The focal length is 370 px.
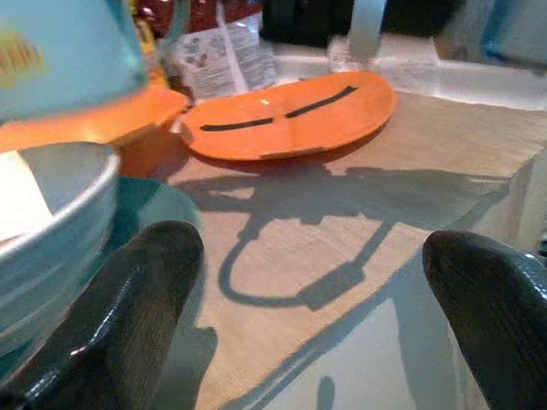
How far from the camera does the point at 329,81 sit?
462 millimetres

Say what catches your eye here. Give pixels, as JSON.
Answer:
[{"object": "orange bowl", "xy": [123, 110]}]

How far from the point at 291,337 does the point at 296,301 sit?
0.069 ft

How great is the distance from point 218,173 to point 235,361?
0.19 meters

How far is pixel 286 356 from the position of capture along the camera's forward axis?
0.16 m

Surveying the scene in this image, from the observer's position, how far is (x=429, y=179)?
0.25 m

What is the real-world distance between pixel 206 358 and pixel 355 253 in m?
0.10

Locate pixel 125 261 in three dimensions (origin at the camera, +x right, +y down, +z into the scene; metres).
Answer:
(-0.029, 0.011, 0.073)

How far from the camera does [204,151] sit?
1.131 ft

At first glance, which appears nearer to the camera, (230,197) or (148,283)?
(148,283)

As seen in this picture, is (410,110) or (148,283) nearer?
(148,283)

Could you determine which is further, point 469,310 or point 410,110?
point 410,110

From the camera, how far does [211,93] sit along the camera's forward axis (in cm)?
50.7

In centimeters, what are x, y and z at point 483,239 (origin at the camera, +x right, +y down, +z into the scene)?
(4.8, 0.8, 8.4)

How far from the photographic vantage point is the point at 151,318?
0.236 ft

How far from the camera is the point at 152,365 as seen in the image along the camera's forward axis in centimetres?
7.4

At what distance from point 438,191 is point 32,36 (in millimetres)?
231

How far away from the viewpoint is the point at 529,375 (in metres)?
0.06
